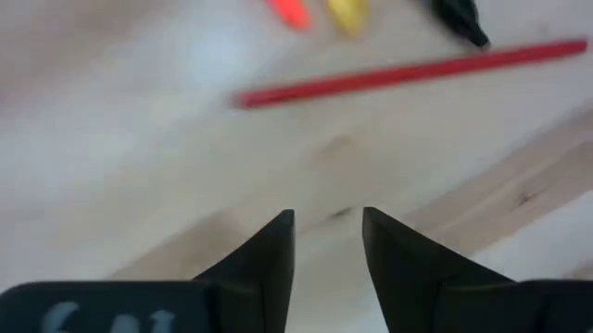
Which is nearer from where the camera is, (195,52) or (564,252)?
(195,52)

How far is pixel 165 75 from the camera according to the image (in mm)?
136

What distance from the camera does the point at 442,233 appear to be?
0.15 m

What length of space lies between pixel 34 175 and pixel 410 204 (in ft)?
0.60

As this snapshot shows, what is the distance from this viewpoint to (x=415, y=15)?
0.440 feet

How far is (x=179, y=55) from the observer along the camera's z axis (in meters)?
0.14

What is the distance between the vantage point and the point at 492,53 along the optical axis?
0.451 feet

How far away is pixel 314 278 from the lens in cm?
15.6

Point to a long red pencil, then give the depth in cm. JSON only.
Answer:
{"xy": [407, 71], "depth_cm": 13.7}

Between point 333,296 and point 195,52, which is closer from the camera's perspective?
point 195,52

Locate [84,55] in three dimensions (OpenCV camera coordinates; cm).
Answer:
(-9.7, -5.1, 13.4)

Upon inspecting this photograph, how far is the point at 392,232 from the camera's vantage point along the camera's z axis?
8.3cm

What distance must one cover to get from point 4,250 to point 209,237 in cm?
10.3

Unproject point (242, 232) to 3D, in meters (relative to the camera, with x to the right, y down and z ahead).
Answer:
(-0.028, 0.032, 0.150)

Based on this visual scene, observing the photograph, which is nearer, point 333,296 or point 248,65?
point 248,65

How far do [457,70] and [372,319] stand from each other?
133 millimetres

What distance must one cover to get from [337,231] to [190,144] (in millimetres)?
84

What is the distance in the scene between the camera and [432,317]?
6.1 centimetres
